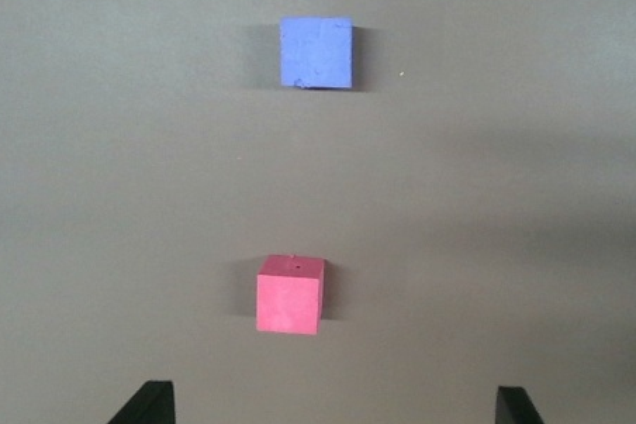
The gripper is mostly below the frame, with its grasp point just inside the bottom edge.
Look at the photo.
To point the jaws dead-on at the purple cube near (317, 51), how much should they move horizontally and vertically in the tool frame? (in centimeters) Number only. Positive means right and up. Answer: -3.7, 17.3
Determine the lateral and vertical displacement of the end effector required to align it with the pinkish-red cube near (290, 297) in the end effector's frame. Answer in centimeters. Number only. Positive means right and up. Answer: -6.8, -5.5
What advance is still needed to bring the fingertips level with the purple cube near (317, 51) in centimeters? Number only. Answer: 33.1
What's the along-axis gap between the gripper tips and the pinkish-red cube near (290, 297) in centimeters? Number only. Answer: 36.2
